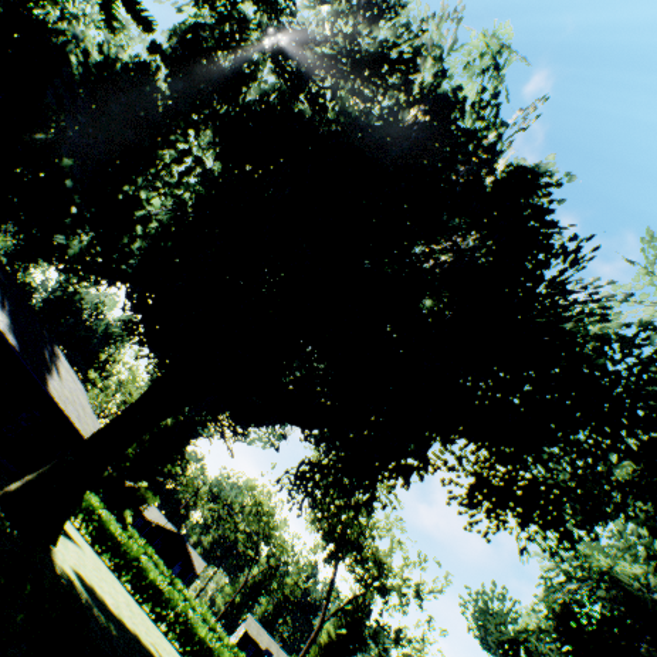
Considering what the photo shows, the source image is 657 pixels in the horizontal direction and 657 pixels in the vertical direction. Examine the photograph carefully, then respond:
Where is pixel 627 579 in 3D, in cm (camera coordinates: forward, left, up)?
(2566, -1521, -1287)

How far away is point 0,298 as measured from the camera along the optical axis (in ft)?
57.6

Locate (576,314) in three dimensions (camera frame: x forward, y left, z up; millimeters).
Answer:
(18067, -9190, 581)

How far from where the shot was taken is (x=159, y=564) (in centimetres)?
5065

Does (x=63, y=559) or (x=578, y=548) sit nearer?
(x=63, y=559)

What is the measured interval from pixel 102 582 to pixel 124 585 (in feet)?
23.8

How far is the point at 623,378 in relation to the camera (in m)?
17.0

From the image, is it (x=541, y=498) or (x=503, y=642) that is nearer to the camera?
(x=541, y=498)

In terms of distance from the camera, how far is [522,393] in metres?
19.6

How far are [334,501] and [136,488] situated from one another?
64.9ft

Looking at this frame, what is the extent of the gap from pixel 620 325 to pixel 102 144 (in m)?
21.9

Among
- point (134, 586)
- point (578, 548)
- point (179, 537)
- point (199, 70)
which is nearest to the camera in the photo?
point (199, 70)

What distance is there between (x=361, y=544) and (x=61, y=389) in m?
32.4

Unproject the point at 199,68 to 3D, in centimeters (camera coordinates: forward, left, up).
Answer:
(1630, 492, 980)

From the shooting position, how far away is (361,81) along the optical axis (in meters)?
18.7

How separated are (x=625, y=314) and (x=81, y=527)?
33.0 meters

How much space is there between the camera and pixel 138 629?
20543 mm

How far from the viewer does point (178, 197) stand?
47.6 feet

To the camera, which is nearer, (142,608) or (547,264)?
(547,264)

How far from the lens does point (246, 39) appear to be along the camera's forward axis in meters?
15.4

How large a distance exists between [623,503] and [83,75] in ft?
86.2

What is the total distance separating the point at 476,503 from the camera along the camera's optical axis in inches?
786

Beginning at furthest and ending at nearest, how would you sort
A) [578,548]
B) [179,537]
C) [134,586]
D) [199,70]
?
[179,537]
[134,586]
[578,548]
[199,70]
